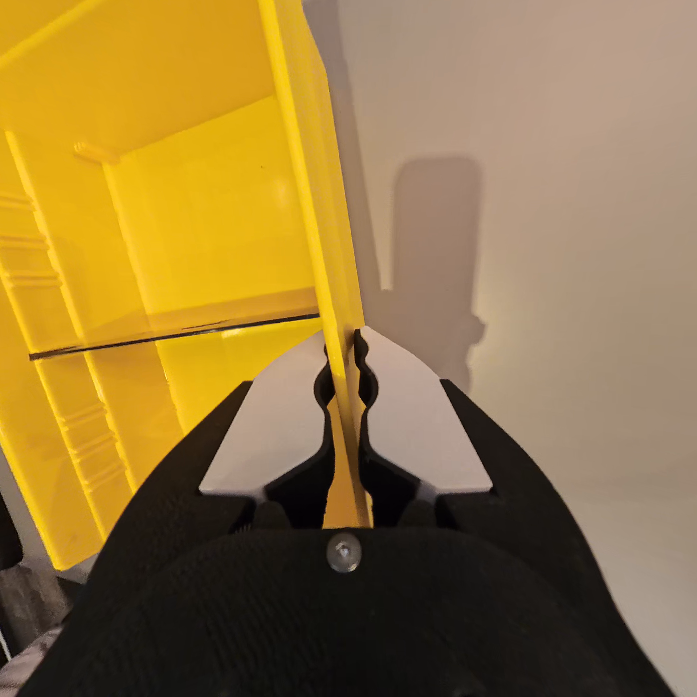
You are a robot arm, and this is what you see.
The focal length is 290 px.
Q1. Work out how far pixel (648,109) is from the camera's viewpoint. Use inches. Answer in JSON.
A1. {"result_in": 5.4}

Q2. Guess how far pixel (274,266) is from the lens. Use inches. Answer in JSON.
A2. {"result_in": 7.8}

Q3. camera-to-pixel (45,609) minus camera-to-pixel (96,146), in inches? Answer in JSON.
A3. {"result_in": 71.6}

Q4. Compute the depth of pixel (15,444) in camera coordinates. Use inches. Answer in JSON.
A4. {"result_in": 6.7}

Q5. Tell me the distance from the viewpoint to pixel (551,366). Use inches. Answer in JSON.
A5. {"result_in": 6.9}

